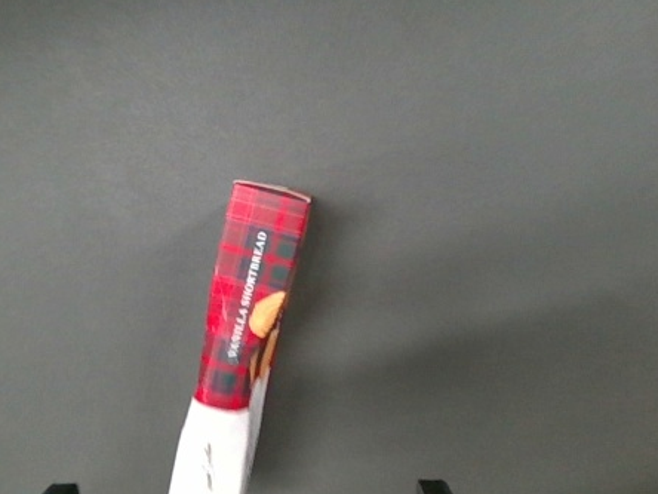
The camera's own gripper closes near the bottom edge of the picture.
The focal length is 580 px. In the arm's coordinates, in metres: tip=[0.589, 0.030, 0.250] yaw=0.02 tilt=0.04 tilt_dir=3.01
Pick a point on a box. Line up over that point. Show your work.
Box: pixel (248, 346)
Going straight down, the gripper lands at: (275, 346)
Gap right in the image ≈ -0.013 m
Gap up in the image ≈ 0.005 m
Image right, in the arm's axes = (cos(yaw), sin(yaw)) = (cos(0.02), sin(0.02)) = (1.000, 0.020)
Image up, in the arm's axes = (-sin(yaw), cos(yaw)) = (-0.020, 1.000)
Move = gap right · image right + gap up · image up = -0.013 · (1.000, 0.020) + 0.005 · (-0.020, 1.000) = (-0.013, 0.005) m
Goal = tip + move = (0.589, 0.030) + (-0.013, 0.005) = (0.576, 0.035) m
Distance to move = √((-0.013)² + 0.005²) = 0.014 m
Lined up already (within 0.02 m)? 0.014 < 0.02, so yes
